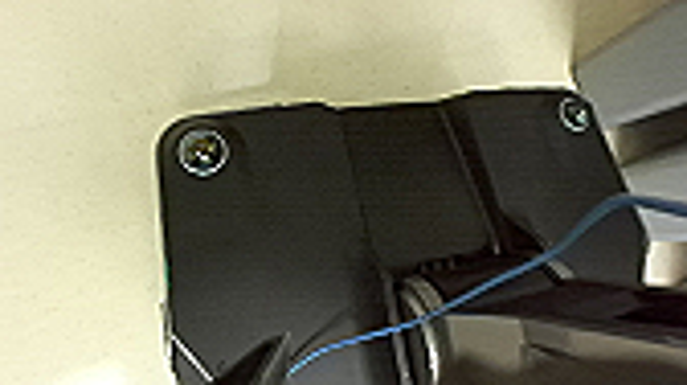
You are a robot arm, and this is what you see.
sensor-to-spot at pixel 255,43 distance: 78.3 cm
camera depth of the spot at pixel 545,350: 24.0 cm
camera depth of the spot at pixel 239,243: 41.5 cm
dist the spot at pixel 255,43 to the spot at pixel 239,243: 52.9 cm
